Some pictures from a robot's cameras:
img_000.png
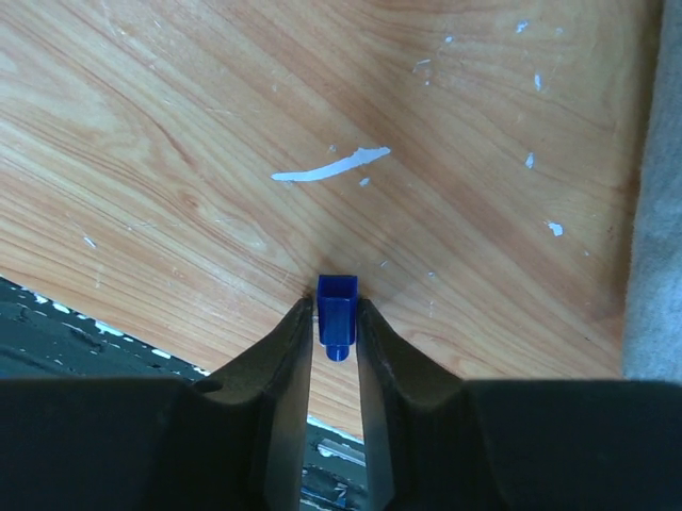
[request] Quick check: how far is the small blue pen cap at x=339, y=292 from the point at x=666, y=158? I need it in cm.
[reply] Around 9.3 cm
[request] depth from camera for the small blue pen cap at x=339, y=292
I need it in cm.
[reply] Around 13.7 cm
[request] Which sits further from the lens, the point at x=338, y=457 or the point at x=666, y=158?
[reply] The point at x=338, y=457
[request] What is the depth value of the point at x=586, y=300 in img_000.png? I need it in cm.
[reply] Around 14.4 cm
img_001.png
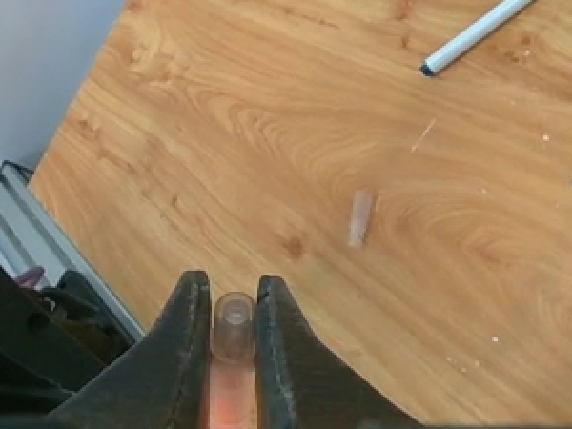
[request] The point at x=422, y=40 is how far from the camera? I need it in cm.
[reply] Around 44.2 cm
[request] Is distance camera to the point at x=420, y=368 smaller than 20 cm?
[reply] No
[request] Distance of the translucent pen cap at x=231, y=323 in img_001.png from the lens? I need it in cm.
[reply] Around 13.2 cm
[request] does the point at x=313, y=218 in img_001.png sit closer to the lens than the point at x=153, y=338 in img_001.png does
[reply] No
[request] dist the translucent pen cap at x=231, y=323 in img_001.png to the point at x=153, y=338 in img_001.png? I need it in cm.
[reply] Around 2.6 cm
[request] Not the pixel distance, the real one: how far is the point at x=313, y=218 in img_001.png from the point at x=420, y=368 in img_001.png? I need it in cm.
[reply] Around 11.9 cm
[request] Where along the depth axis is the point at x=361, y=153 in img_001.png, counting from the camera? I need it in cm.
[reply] Around 44.8 cm
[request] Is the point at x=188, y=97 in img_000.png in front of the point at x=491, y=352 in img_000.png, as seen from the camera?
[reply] Yes
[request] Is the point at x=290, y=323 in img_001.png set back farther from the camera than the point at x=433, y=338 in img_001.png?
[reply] No
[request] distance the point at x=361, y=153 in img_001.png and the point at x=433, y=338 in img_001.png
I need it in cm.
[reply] Around 12.3 cm
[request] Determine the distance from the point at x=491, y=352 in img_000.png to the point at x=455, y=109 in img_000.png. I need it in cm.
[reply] Around 10.0 cm
